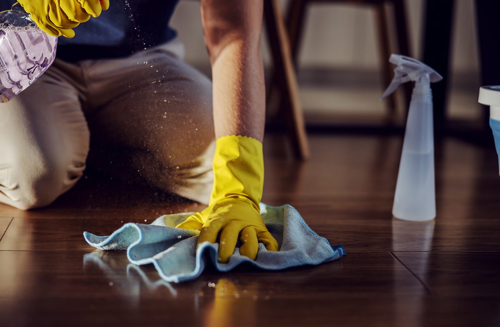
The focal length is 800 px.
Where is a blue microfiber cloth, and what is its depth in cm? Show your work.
Location: (193, 261)
Edge pixels: (91, 245), (339, 245)
Size in the image = 339 - 91 = 248 px
Physical size ≈ 37.5 cm
Distance = focal length × physical size / size in the image = 800 × 37.5 / 248 = 121.0 cm
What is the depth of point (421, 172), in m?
1.44
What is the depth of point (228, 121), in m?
1.35
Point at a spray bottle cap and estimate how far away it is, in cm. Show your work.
Location: (409, 72)
Edge pixels: (394, 75), (436, 71)
Size in the image = √((436 - 394)² + (75 - 71)²) = 42 px
Physical size ≈ 7.6 cm
Distance = focal length × physical size / size in the image = 800 × 7.6 / 42 = 144.8 cm
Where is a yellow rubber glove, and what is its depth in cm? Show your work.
Location: (235, 200)
Edge pixels: (227, 261), (239, 136)
Size in the image = √((239 - 227)² + (261 - 136)²) = 126 px
Physical size ≈ 20.7 cm
Distance = focal length × physical size / size in the image = 800 × 20.7 / 126 = 131.4 cm
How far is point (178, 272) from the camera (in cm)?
114.9
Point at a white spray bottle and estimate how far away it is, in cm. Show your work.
Location: (415, 142)
Edge pixels: (413, 59), (416, 220)
Size in the image = √((416 - 413)² + (220 - 59)²) = 161 px
Physical size ≈ 29.1 cm
Distance = focal length × physical size / size in the image = 800 × 29.1 / 161 = 144.6 cm
